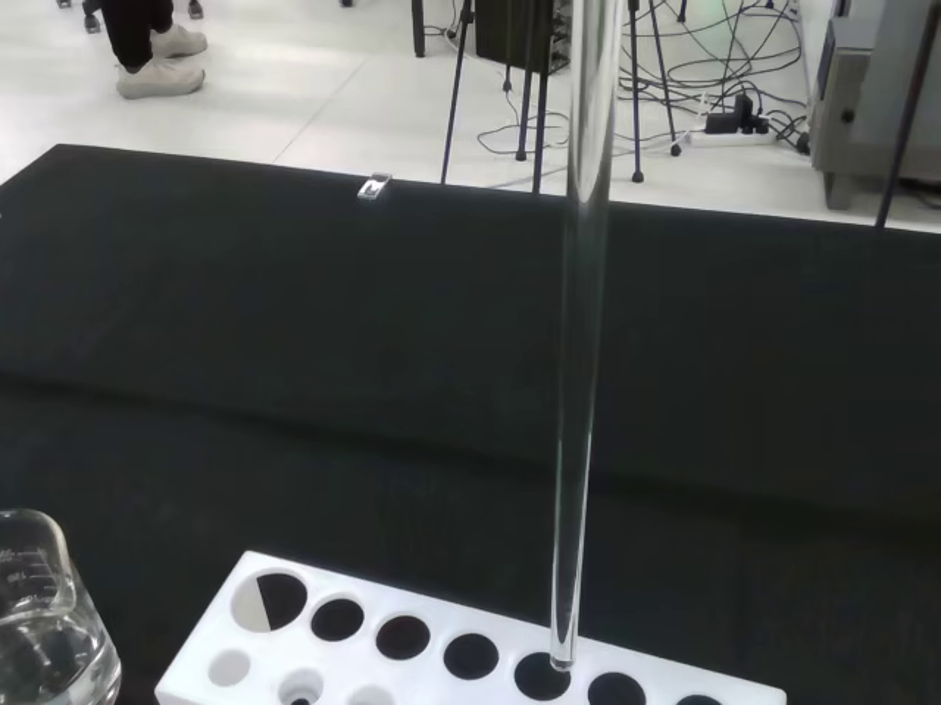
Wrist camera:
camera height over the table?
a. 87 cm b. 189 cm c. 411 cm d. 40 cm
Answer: d. 40 cm
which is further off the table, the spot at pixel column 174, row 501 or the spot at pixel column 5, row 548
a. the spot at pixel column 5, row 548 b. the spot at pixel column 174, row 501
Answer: a. the spot at pixel column 5, row 548
